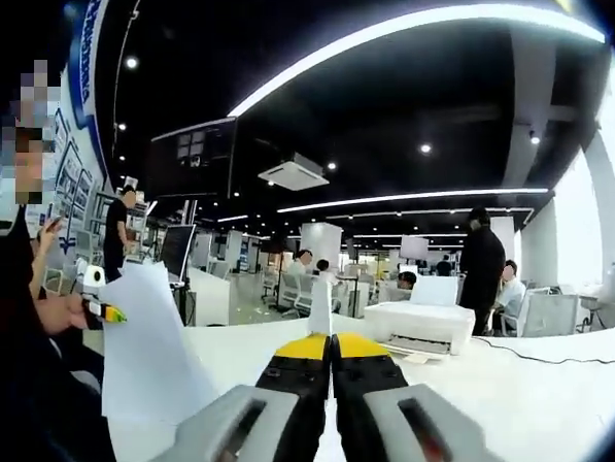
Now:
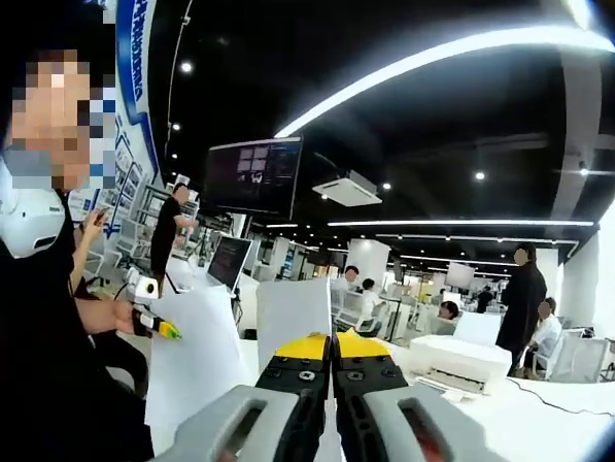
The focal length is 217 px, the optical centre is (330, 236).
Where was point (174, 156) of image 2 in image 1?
[122, 158]
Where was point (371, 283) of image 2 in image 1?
[326, 263]
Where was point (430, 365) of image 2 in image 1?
[390, 332]
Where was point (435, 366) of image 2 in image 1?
[395, 332]
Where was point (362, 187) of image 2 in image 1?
[307, 169]
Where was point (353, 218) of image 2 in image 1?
[302, 202]
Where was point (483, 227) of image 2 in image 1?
[434, 200]
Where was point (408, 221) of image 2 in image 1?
[357, 200]
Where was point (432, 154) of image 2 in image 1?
[376, 131]
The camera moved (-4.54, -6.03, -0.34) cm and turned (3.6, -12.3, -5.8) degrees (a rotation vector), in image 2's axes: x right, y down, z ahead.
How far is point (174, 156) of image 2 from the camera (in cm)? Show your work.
In image 1: (122, 158)
Lens distortion: too large to triangulate
Depth by eye ≈ 388.8 cm
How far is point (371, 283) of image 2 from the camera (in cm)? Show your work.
In image 1: (326, 263)
Lens distortion: small
With the camera's turn undone = (326, 263) rotated by (-3.6, 12.3, 5.8) degrees = (370, 279)
Shift in y = 279 − 283 = -4 px, too small to triangulate
Depth by eye ≈ 337.4 cm
